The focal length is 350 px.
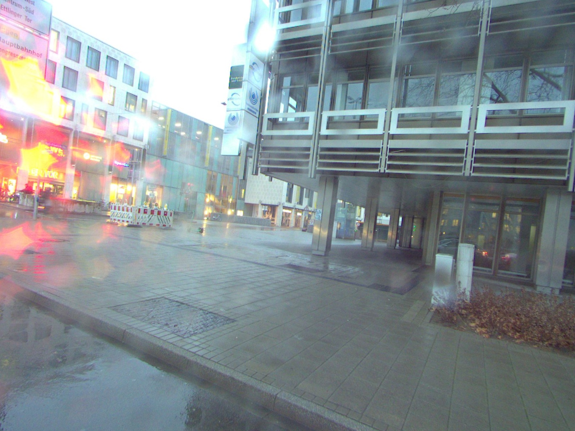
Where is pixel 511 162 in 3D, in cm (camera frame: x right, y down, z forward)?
(688, -155, 1111)

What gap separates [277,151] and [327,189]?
2483 mm

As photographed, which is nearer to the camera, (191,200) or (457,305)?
(457,305)

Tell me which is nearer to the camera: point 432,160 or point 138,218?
point 432,160

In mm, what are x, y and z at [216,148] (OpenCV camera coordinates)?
(-14256, -12937, 70911)

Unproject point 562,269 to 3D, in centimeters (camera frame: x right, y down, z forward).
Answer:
(817, 155, 1069)

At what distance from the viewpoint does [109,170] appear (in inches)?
1908

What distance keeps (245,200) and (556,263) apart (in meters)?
71.3

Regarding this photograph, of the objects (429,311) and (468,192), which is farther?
(468,192)

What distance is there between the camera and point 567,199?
1076 cm

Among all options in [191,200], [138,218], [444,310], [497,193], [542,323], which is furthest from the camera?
[191,200]

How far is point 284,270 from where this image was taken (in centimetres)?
959

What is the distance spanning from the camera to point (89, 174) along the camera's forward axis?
49.6 metres

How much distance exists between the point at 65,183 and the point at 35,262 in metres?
43.8

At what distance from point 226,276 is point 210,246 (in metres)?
5.84

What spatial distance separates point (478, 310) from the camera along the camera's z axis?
657cm

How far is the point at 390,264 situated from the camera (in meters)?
13.8

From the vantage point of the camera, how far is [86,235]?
40.0ft

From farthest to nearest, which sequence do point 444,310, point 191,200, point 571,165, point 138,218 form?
1. point 191,200
2. point 138,218
3. point 571,165
4. point 444,310

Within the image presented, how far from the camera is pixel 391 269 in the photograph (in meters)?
12.3

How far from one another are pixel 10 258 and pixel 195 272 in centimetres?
378

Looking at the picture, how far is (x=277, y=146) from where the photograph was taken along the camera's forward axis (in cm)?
1369

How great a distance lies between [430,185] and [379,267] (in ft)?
12.4
